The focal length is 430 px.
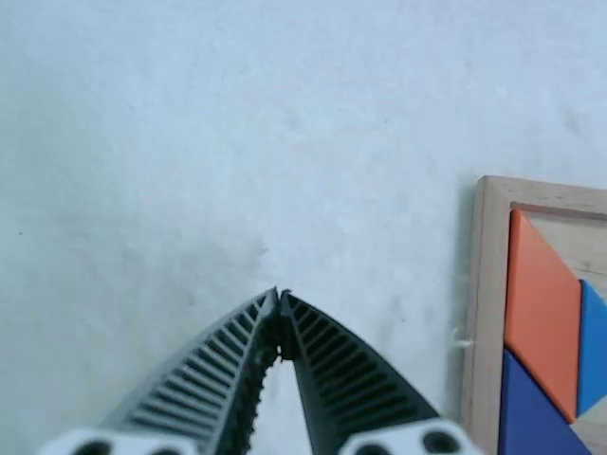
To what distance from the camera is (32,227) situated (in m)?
0.161

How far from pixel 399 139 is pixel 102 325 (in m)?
0.131

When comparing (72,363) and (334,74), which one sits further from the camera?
(334,74)

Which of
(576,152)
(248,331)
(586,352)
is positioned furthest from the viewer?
(576,152)

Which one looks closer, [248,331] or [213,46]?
[248,331]

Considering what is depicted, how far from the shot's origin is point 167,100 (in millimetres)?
173

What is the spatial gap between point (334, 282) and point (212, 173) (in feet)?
0.206

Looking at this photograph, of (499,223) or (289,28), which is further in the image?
(289,28)

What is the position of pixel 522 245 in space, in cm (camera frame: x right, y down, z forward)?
(7.9, 0.5, 15.6)

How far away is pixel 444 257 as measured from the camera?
161 mm

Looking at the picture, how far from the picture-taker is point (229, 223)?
0.533ft

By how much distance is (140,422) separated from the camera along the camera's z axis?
0.269ft

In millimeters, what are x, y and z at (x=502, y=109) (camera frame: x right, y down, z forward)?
(80, -49, 174)

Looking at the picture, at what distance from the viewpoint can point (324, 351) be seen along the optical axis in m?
0.104

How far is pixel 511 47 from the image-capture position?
0.180 metres

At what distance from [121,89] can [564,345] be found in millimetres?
192

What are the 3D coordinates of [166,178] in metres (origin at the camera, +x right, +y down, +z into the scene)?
(-0.053, -0.020, 0.166)

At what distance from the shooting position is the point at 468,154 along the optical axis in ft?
0.557

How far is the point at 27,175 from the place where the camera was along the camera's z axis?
0.165 metres

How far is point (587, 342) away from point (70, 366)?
0.180 metres

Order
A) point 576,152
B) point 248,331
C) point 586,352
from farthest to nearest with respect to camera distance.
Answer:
point 576,152 > point 586,352 > point 248,331

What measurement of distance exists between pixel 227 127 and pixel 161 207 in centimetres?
4.1
